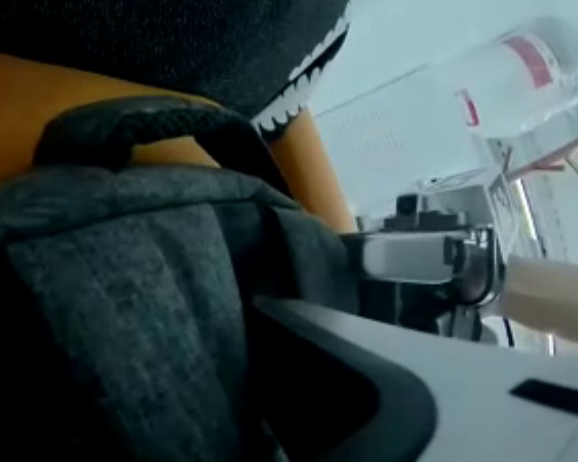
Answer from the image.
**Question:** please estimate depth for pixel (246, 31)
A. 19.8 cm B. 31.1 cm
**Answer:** A

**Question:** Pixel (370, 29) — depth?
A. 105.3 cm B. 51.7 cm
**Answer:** B

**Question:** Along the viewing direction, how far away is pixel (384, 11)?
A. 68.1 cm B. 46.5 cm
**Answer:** B

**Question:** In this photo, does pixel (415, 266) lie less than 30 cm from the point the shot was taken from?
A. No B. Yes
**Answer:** B

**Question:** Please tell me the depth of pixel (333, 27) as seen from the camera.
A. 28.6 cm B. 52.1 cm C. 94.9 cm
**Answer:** A

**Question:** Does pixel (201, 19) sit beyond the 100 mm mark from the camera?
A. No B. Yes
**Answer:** B

